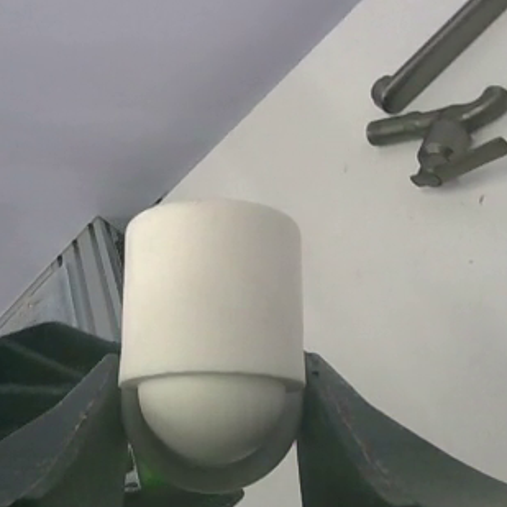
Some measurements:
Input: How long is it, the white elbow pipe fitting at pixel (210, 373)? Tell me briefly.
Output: 50 mm end to end.
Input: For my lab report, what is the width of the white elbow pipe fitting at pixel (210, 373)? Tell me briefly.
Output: About 31 mm.
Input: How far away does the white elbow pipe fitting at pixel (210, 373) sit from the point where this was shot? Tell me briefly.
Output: Close to 101 mm.
